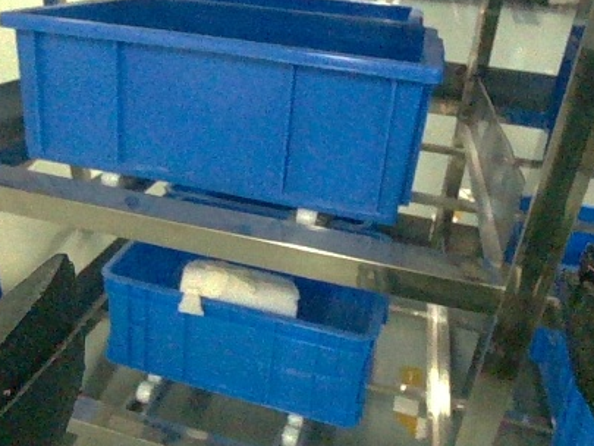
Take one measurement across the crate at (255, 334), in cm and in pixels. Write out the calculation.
Real size ≈ 40.9 cm
Edge pixels: (107, 297), (370, 363)
Size in pixels = √((370 − 107)² + (363 − 297)²) = 271 px
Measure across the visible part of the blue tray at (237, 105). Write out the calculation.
Real size ≈ 45.8 cm
Edge pixels: (22, 88), (424, 120)
Size in pixels = √((424 − 22)² + (120 − 88)²) = 403 px
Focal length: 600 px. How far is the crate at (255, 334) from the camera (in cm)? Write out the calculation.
Depth = focal length × real size ÷ size in pixels = 600 × 40.9 ÷ 271 = 90.6 cm
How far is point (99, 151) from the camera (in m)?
0.695
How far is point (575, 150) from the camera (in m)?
0.463
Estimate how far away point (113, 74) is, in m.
0.651
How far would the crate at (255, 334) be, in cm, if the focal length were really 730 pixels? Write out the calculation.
Depth = focal length × real size ÷ size in pixels = 730 × 40.9 ÷ 271 = 110.2 cm
